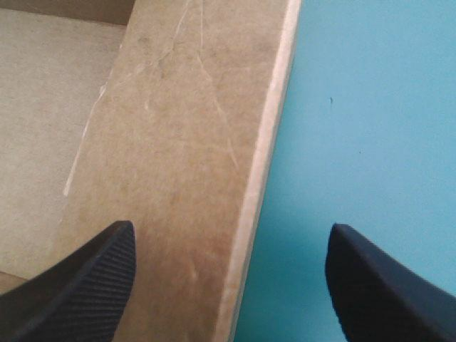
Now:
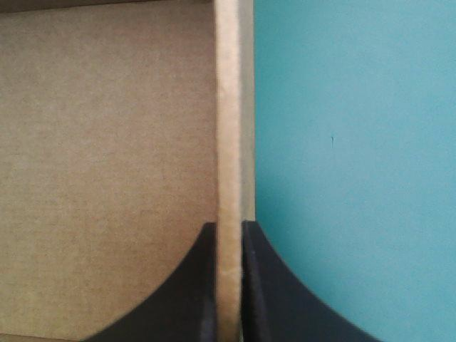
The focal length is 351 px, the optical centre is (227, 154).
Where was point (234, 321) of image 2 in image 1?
moved
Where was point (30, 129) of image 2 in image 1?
out of view
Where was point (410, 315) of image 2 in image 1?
out of view
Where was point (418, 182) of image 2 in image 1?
[450, 175]
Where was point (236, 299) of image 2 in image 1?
moved
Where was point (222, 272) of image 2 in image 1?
moved
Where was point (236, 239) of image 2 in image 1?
moved
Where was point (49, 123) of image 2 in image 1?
out of view
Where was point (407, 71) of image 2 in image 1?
out of view
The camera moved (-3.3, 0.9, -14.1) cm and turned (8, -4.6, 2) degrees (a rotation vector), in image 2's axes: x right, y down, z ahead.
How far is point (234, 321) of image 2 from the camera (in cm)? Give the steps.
Match in image 1: it moved, so can't triangulate
Depth ≈ 8.6 cm
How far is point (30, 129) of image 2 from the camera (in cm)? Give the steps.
Match in image 1: out of view, so can't triangulate
Depth ≈ 17.7 cm
